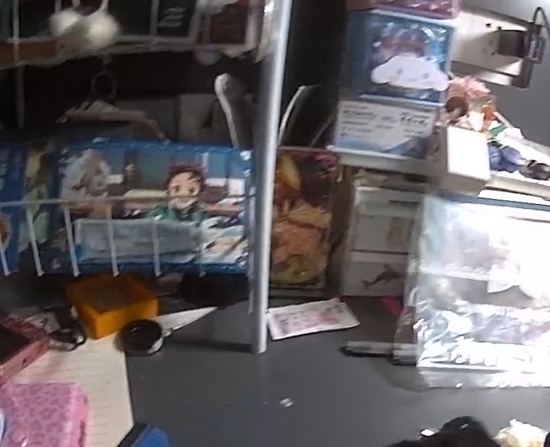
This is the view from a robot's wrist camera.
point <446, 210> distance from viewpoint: 39.0 cm
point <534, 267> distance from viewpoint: 39.1 cm
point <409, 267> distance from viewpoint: 39.8 cm
